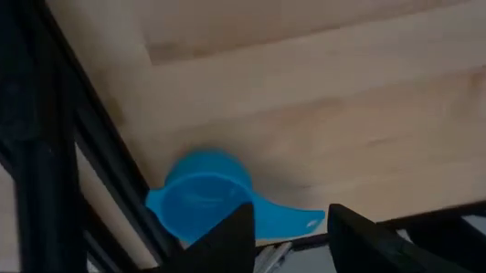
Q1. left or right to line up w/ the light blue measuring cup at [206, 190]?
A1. Left.

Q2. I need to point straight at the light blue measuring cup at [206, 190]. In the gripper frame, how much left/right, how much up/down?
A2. Left by 0.061 meters, then down by 0.045 meters.

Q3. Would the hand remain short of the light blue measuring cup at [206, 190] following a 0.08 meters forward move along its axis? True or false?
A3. True.

